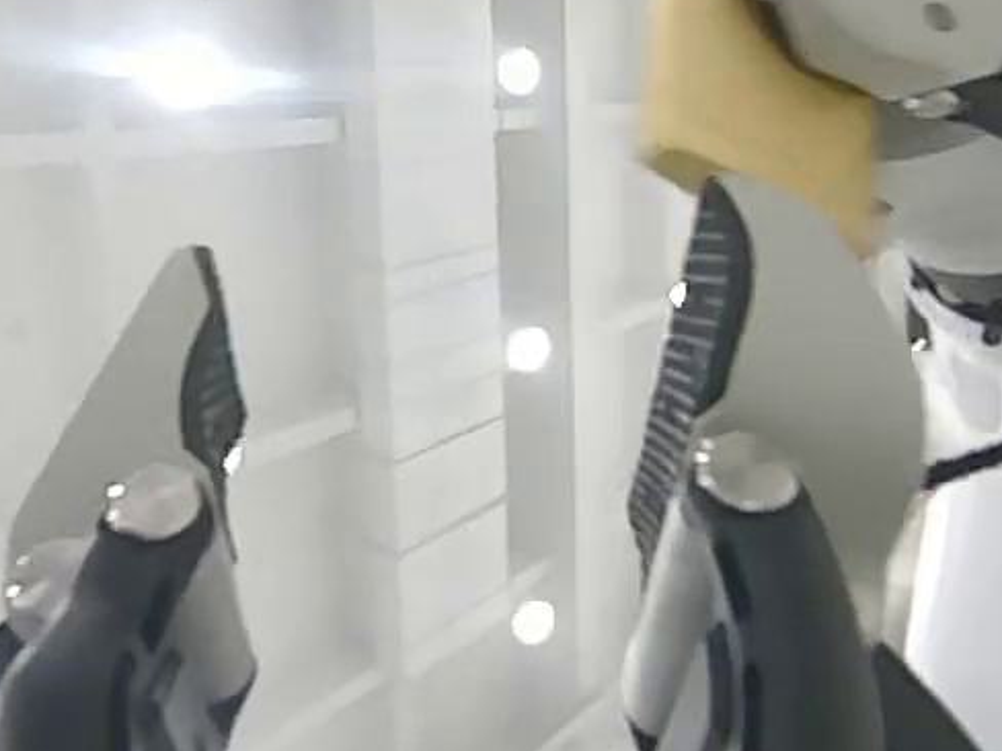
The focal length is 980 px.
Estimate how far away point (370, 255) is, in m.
5.13
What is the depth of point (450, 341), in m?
5.39
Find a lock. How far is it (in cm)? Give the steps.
Pixel: (748, 107)
Edges: (646, 59), (874, 146)
Span in the image = sqrt((874 - 646)^2 + (146 - 59)^2) = 244 px
True span: about 4.0 cm
Depth = focal length * true span / span in the image = 980 * 4.0 / 244 = 16.1 cm
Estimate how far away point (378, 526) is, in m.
5.29
